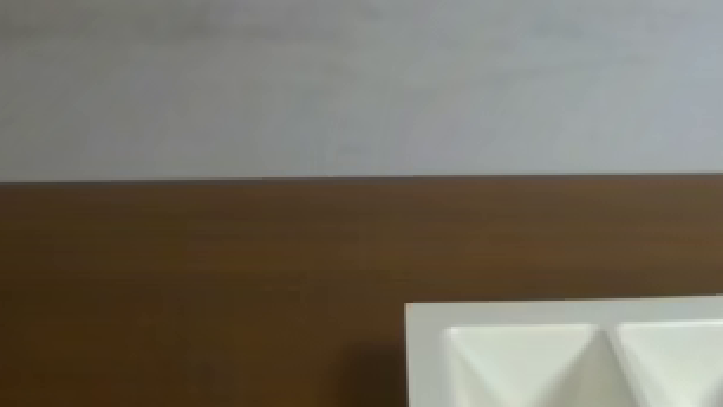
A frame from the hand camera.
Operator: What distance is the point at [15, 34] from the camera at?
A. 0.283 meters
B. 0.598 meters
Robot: B. 0.598 meters
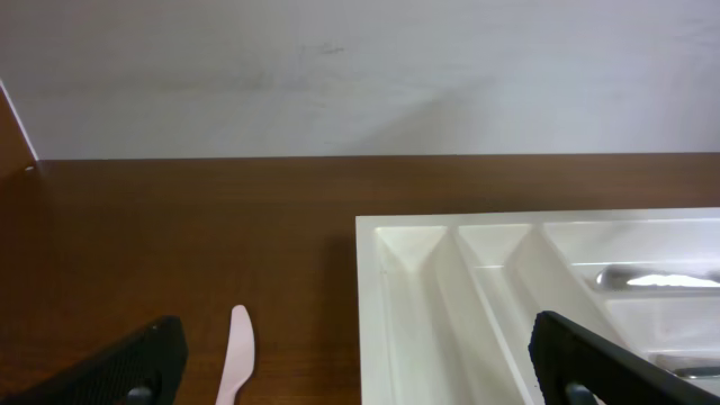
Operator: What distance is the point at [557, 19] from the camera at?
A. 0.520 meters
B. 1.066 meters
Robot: A. 0.520 meters
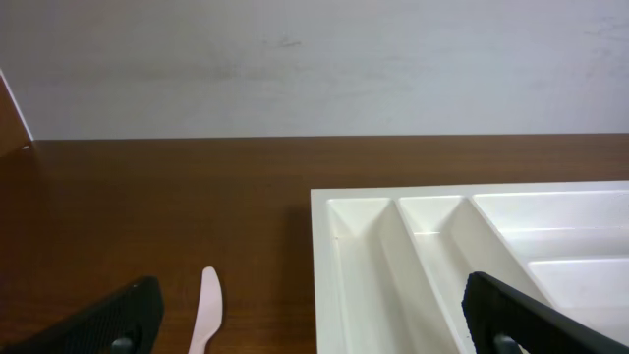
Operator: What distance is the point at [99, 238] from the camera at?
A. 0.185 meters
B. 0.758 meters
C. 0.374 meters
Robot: C. 0.374 meters
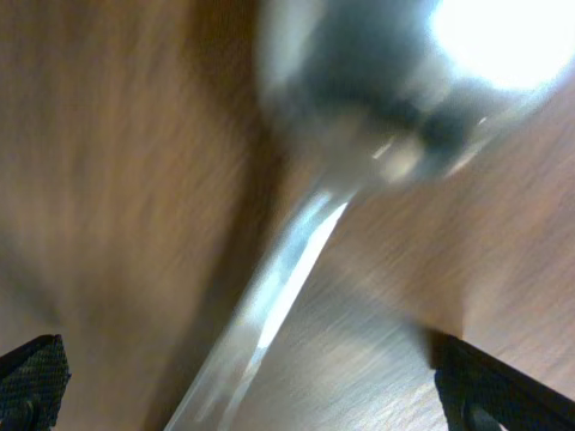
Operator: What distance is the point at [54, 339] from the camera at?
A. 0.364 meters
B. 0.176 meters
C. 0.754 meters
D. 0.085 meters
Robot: D. 0.085 meters
